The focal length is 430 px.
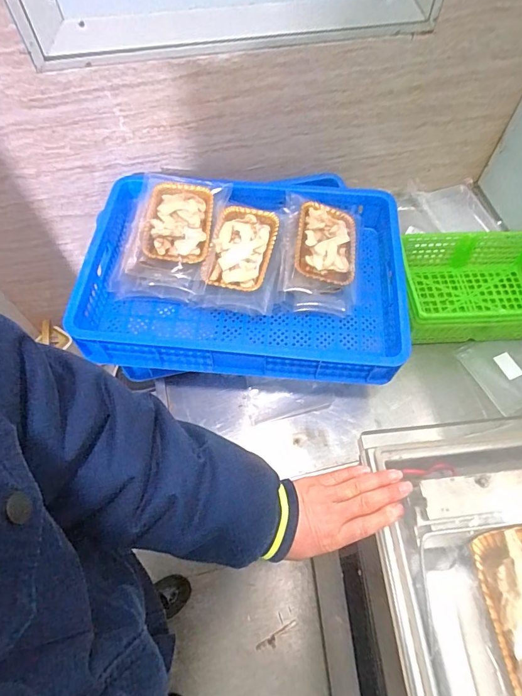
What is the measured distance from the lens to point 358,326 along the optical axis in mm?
847

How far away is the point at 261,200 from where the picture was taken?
93.3cm

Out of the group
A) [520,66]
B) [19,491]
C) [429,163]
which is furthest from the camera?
[429,163]

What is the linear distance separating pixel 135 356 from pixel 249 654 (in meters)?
0.851

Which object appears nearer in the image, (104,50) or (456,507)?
(456,507)

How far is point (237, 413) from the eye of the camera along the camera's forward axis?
893 mm

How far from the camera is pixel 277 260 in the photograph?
837 mm

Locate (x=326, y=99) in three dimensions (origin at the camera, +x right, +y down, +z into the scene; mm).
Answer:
(143, -531, 920)

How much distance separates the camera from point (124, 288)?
84.8 centimetres

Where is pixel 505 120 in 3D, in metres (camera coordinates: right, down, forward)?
(0.588, -0.547, 1.010)

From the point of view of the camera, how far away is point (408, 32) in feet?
2.687

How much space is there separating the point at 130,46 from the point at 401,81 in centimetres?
54.5

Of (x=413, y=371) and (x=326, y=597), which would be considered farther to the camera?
(x=326, y=597)

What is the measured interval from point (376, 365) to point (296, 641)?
808 millimetres

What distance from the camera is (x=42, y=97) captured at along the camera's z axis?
82.0cm

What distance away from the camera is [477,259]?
3.227 feet

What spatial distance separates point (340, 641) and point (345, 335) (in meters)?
0.803

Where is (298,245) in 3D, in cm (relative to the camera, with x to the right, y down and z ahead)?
(7.5, -20.3, 85.0)

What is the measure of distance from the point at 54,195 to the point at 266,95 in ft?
1.691

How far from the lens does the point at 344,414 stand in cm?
88.0

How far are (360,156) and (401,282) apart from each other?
0.413 metres

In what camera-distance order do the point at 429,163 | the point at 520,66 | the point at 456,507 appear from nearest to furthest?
the point at 456,507
the point at 520,66
the point at 429,163
